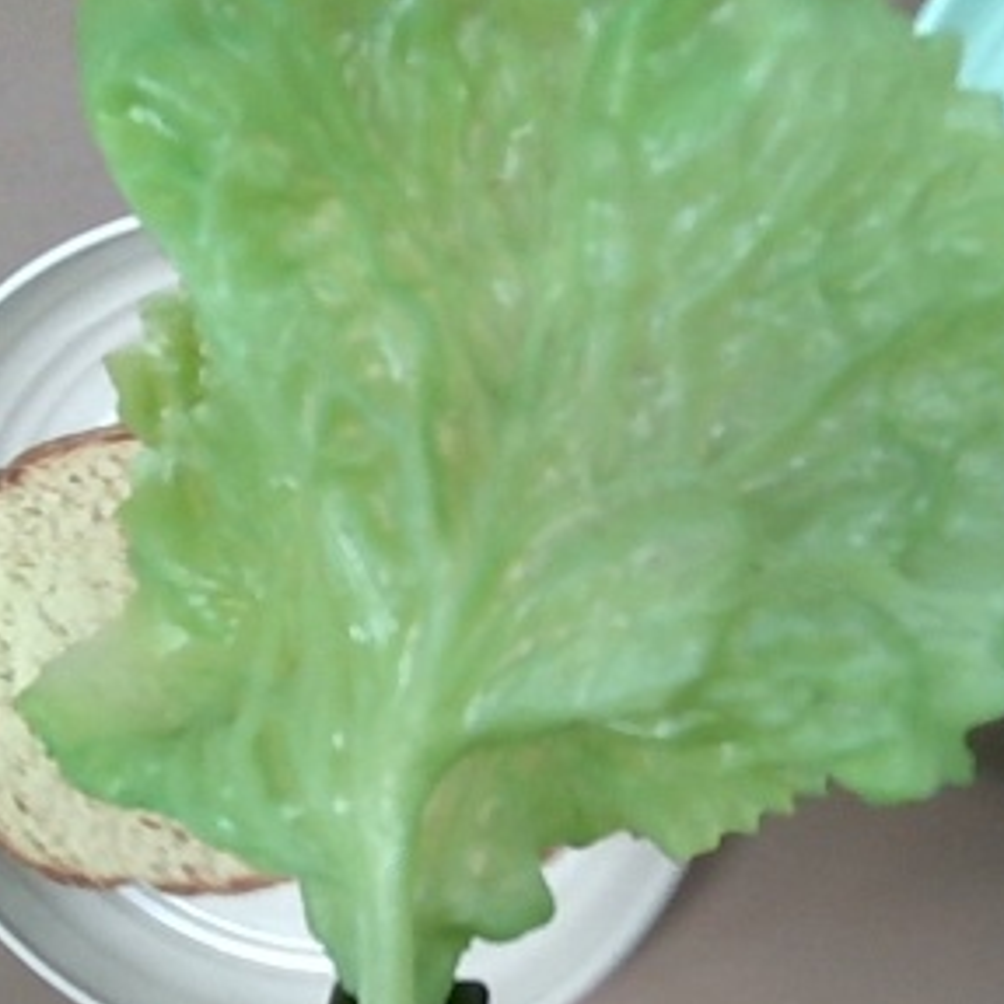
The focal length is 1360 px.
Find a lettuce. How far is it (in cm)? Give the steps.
Position in the image: (641, 460)
Edges: (75, 782), (898, 12)
Apparent size = sqrt((898 - 75)**2 + (782 - 12)**2) = 1127 px
Real size ~ 10.5 cm
Distance = focal length * real size / apparent size = 1360 * 10.5 / 1127 = 12.7 cm
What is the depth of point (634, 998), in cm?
32.1
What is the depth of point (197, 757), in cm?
13.1
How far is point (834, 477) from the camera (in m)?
0.12
